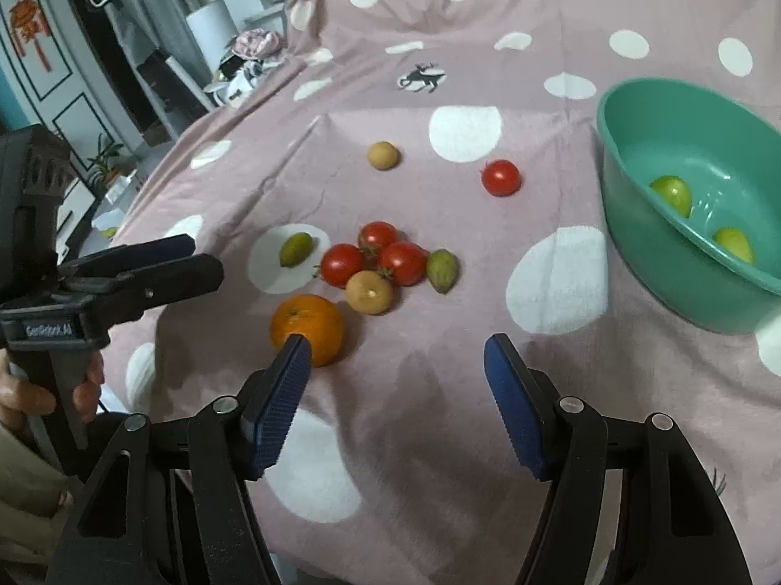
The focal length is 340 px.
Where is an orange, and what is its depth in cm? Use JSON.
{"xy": [309, 316], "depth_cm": 17.4}
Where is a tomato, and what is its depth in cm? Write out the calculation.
Location: (402, 261)
Opposite edges: (378, 259), (425, 266)
Size in pixels = sqrt((425 - 378)^2 + (266 - 259)^2) = 48 px
Real size ≈ 3.0 cm
Distance from the camera = focal length * real size / size in pixels = 340 * 3.0 / 48 = 21.2 cm
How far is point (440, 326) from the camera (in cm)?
18.6
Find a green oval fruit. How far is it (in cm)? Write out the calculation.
Location: (297, 247)
Opposite edges: (280, 265), (310, 235)
Size in pixels = sqrt((310 - 280)^2 + (265 - 235)^2) = 42 px
Real size ≈ 3.3 cm
Distance from the camera = focal length * real size / size in pixels = 340 * 3.3 / 42 = 26.7 cm
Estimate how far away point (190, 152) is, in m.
0.430
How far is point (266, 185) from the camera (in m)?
0.289
